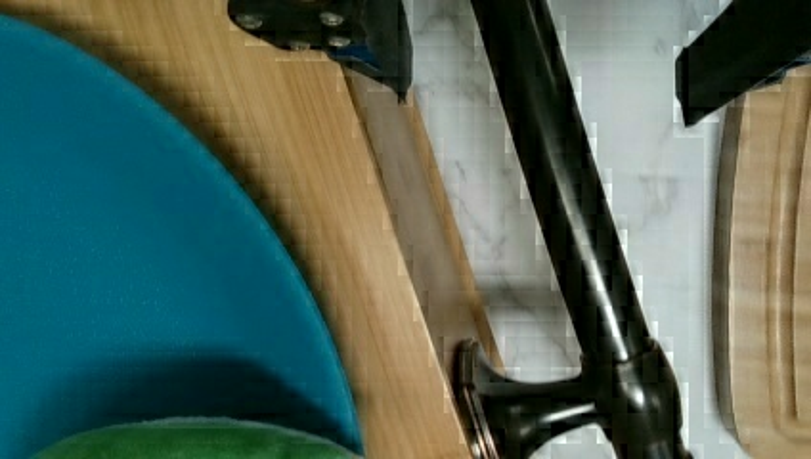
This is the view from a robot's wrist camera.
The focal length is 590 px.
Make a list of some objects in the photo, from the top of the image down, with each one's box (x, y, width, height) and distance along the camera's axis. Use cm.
1. wooden cutting board: [0, 0, 495, 459]; 14.7 cm
2. blue round plate: [0, 17, 362, 442]; 15.1 cm
3. wooden cutting board: [713, 67, 98, 392]; 24.1 cm

